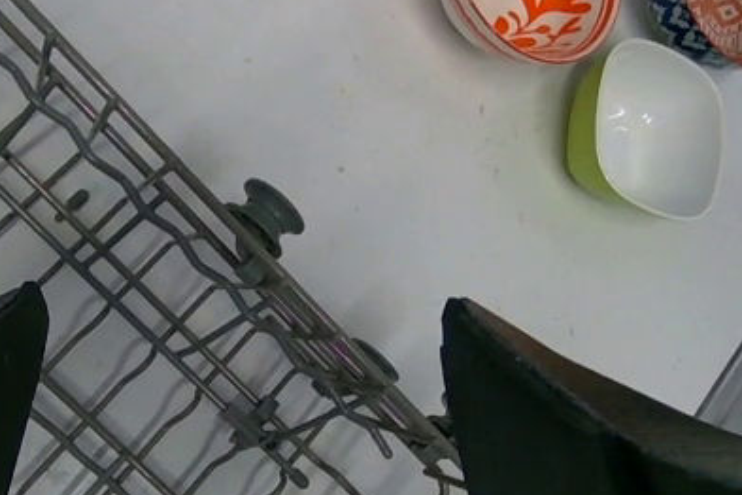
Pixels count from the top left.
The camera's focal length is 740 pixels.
jaw tip to the small grey roller near (270, 212) distance (millimeters):
133
